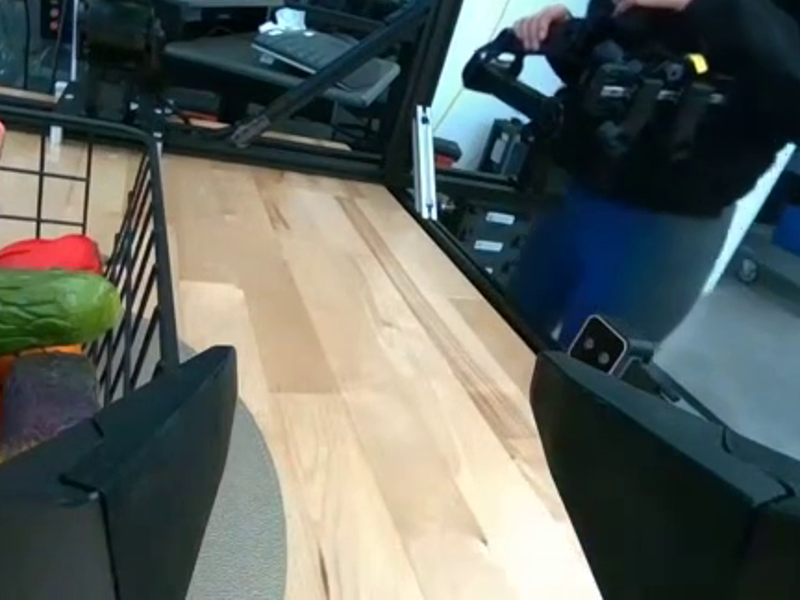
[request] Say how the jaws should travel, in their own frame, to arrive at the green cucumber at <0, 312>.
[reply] 149 mm to the left, 45 mm down, 130 mm forward
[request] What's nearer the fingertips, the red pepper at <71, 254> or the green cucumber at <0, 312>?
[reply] the green cucumber
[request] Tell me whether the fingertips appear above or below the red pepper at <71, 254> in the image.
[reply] below
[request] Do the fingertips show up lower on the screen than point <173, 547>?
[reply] no
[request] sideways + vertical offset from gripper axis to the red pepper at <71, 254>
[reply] 157 mm to the left, 49 mm down
